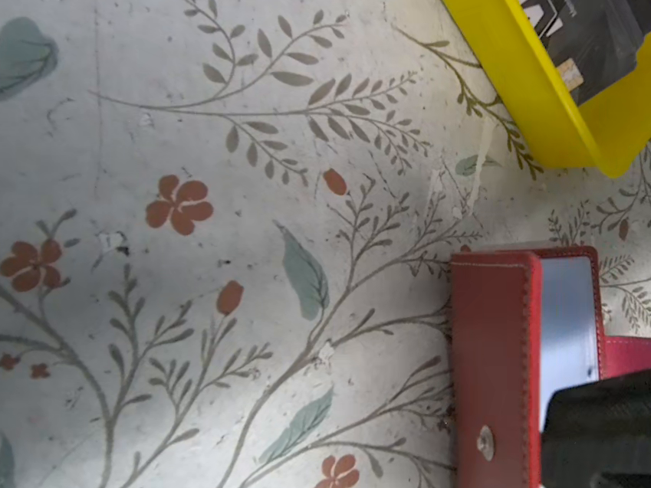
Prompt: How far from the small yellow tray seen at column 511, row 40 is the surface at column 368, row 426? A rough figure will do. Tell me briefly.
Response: Somewhere around 140 mm.

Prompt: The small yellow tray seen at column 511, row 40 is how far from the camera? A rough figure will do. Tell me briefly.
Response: Approximately 178 mm.

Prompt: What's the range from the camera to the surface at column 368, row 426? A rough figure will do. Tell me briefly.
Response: Roughly 185 mm.

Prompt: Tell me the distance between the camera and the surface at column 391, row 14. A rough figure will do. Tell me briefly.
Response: 197 mm, roughly.

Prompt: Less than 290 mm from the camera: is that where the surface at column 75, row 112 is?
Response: Yes

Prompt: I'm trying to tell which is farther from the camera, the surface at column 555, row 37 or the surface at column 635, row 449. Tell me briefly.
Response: Probably the surface at column 555, row 37.

